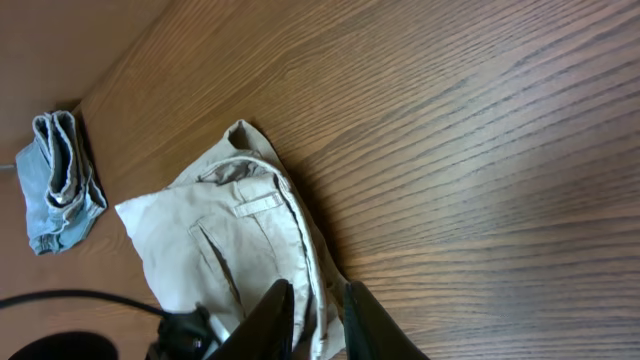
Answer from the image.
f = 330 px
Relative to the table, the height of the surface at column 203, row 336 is 4.8 in.
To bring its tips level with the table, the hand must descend 8.1 in.
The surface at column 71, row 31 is 3.2 in above the table.
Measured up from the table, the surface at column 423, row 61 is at 0.0 in.
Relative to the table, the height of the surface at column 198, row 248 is 2.7 in.
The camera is 11.0 in above the table.
